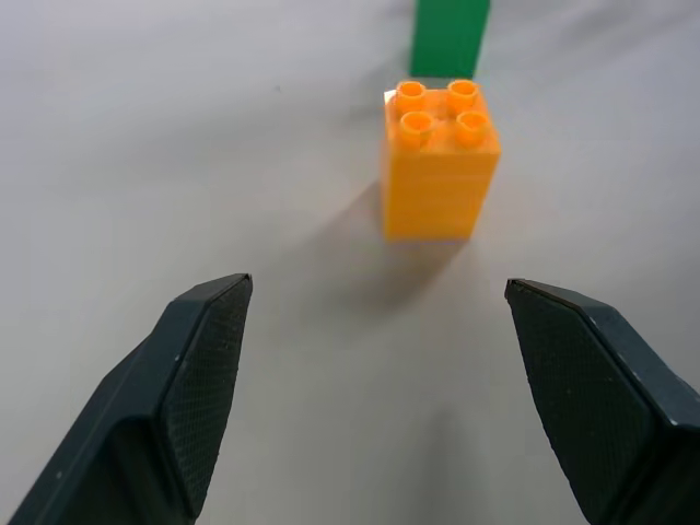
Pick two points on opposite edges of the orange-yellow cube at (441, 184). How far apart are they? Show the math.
Actual span ≈ 4.9 cm
Endpoints: (441, 90), (441, 238)
Apparent span = 238 − 90 = 148 px
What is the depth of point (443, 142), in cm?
12.7
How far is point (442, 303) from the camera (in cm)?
13.2
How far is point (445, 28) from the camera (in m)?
0.197
